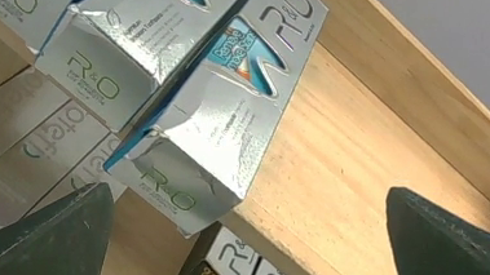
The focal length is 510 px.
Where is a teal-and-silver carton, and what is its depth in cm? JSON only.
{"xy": [191, 159], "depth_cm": 19.2}
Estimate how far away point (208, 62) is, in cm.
23.0
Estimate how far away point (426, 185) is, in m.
0.377
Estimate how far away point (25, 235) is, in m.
0.100
